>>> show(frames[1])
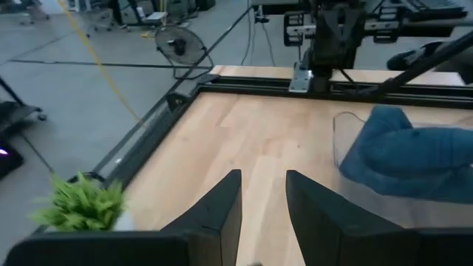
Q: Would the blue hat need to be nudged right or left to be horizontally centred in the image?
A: left
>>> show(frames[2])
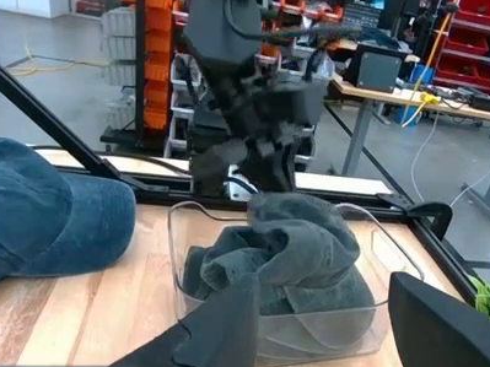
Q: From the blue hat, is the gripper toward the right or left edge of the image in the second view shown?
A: right
